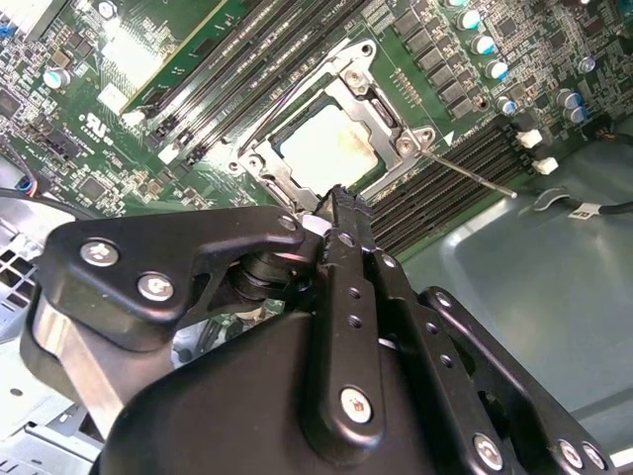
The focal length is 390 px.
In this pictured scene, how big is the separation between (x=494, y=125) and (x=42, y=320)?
0.213 m

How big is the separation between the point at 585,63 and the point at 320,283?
0.191 metres

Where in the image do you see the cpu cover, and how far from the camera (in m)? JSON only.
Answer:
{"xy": [374, 100], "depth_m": 0.201}

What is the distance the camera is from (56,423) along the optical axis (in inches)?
8.72

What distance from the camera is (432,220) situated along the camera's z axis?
24.1cm

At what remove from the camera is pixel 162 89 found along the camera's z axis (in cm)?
18.6

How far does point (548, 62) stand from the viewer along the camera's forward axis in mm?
196

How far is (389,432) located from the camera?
68 millimetres

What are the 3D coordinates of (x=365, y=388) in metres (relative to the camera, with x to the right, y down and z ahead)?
(0.009, 0.027, 0.068)

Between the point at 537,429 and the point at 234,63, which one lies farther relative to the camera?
the point at 234,63

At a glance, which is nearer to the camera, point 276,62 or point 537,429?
point 537,429

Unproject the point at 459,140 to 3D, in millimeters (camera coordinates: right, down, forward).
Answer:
(80, -53, 216)

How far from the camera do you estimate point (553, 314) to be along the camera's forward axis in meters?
0.172

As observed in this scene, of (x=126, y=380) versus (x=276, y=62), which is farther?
(x=276, y=62)

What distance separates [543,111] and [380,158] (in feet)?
0.297

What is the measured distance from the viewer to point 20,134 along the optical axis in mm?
213

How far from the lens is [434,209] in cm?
23.7

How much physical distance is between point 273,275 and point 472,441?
0.215 feet
